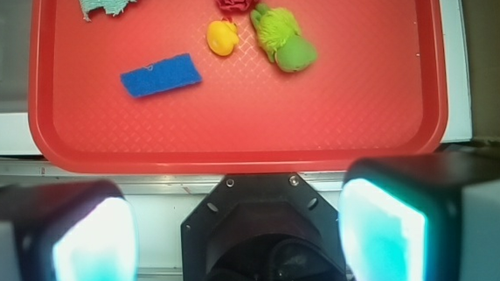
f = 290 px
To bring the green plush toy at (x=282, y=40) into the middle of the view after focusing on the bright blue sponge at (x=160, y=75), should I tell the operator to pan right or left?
right

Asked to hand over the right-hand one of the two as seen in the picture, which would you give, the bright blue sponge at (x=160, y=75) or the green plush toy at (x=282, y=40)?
the green plush toy

